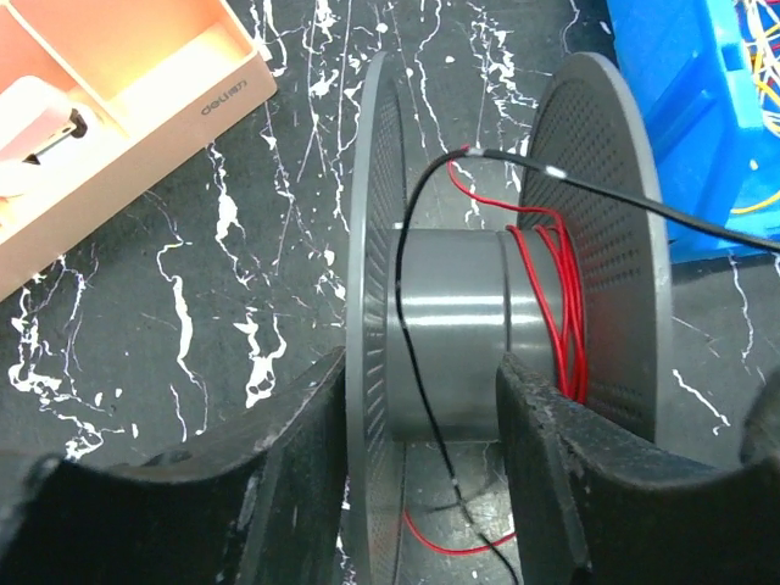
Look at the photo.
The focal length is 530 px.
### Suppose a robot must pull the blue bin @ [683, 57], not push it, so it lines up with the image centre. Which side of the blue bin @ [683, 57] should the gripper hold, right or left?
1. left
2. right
1

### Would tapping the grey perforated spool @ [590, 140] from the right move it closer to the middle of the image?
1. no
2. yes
2

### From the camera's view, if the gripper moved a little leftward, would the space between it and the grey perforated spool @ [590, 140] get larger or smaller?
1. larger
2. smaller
1

